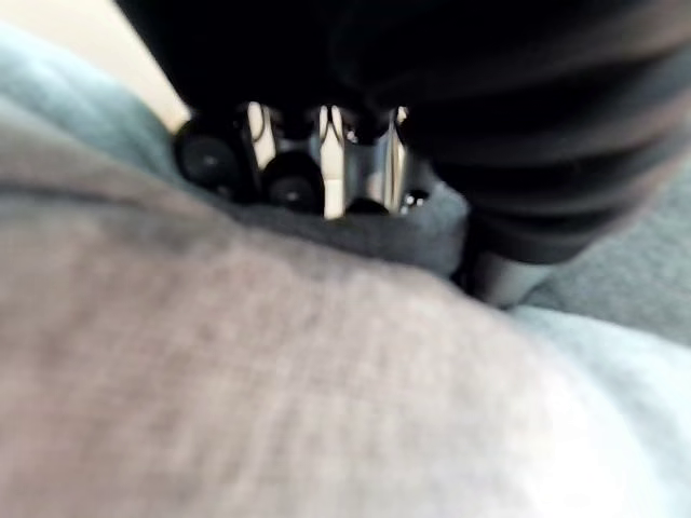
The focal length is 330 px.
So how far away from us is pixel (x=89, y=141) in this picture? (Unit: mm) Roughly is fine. ~72 mm
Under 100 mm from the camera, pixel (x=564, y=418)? Yep
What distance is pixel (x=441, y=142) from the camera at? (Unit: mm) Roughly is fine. ~56 mm
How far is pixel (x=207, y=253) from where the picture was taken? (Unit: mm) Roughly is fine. ~60 mm
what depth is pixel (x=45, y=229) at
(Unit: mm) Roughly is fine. ~52 mm
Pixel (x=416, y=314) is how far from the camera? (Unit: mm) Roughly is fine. ~68 mm
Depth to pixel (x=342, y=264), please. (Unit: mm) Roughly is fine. ~70 mm
